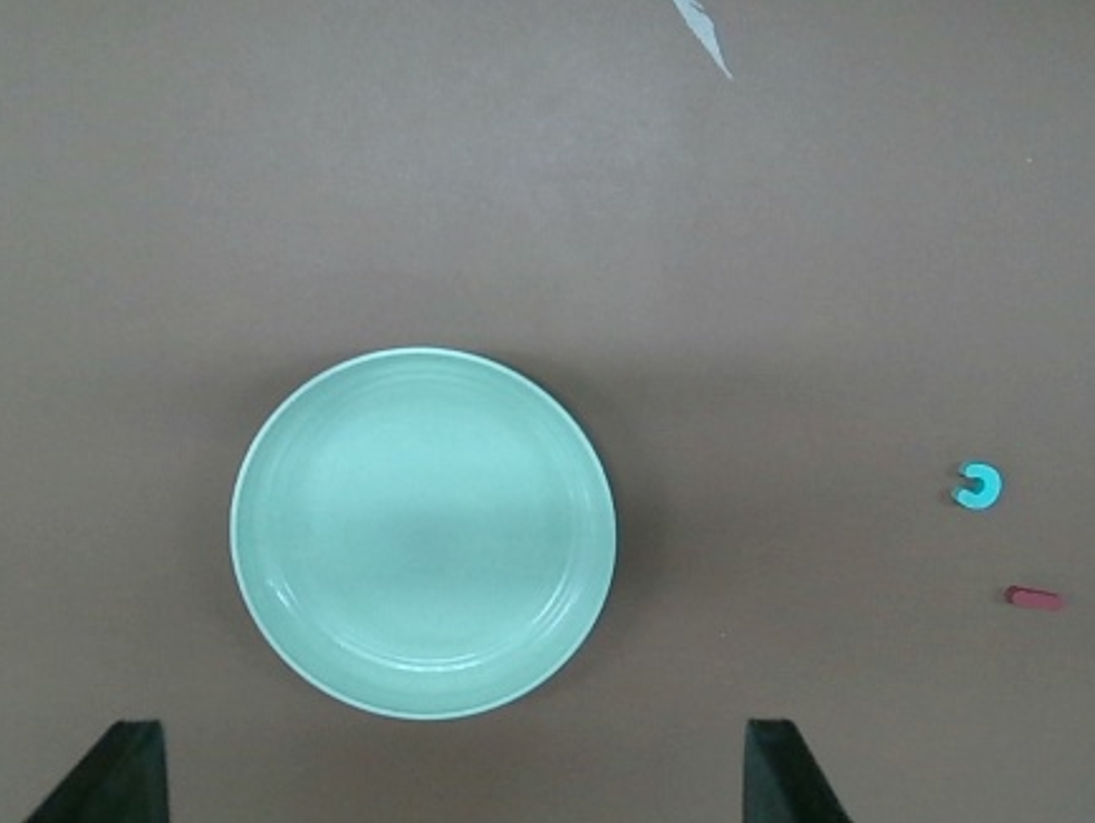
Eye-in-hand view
1. Depth reading at the green plate? Reply in plain English.
Approximately 0.519 m.
2. how wide would u say the green plate is
Reply in plain English.
That'd be about 0.196 m.
